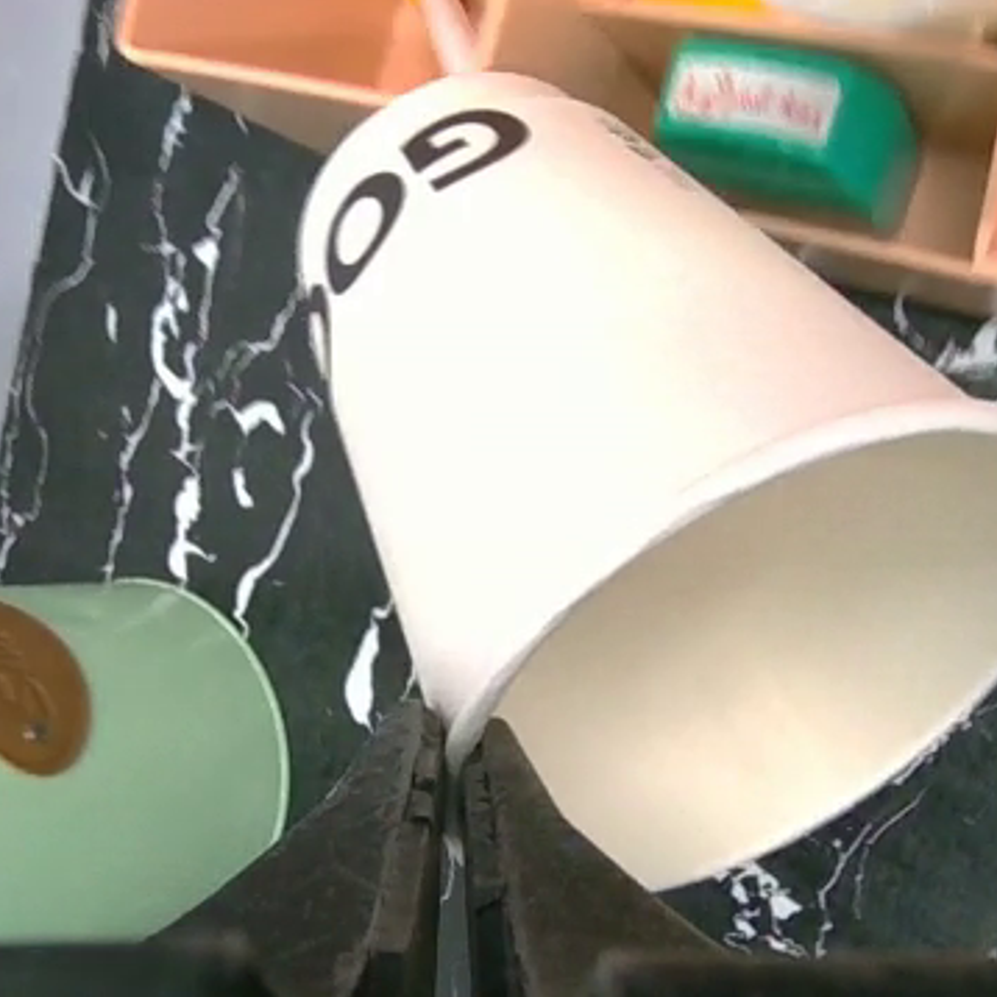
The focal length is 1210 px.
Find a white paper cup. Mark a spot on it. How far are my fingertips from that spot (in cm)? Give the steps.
Where the fingertips would meet: pixel (452, 740), depth ≈ 14.9 cm
White paper cup: pixel (834, 563), depth ≈ 18.1 cm
Forward = object depth - fingertip depth = 18.1 - 14.9 = 3.2 cm
Right of the fingertips ≈ 5.7 cm
Down from the fingertips ≈ -2.3 cm
Distance = sqrt(forward^2 + right^2 + down^2) = sqrt(3.2^2 + 5.7^2 + (-2.3)^2) = 6.9 cm
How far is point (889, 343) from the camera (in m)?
0.135
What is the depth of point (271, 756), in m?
0.328
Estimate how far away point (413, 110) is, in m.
0.182
